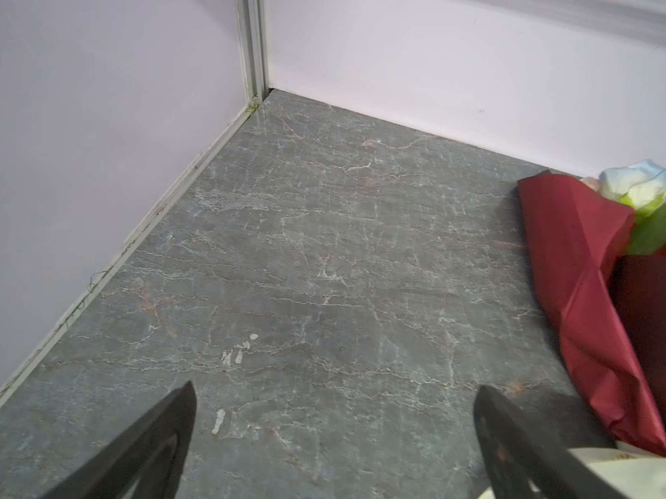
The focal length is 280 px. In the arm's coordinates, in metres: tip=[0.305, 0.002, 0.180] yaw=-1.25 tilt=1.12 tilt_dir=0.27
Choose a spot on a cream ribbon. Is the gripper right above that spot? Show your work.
Cream ribbon: pixel (644, 475)
Where the gripper would land: (301, 447)
Gap right in the picture ~ 0.214 m
Gap up in the picture ~ -0.018 m
Picture right, in the arm's axes = (cos(yaw), sin(yaw)) = (cos(-1.25), sin(-1.25)) = (0.315, -0.949)
Picture up, in the arm's axes = (-sin(yaw), cos(yaw)) = (0.949, 0.315)
Move = gap right * picture right + gap up * picture up = 0.214 * (0.315, -0.949) + (-0.018) * (0.949, 0.315) = (0.050, -0.209) m
Goal = tip + move = (0.305, 0.002) + (0.050, -0.209) = (0.355, -0.207) m
Length of the move = sqrt(0.050**2 + (-0.209)**2) = 0.215 m
Lined up (within 0.02 m)? 0.215 >= 0.02, so no
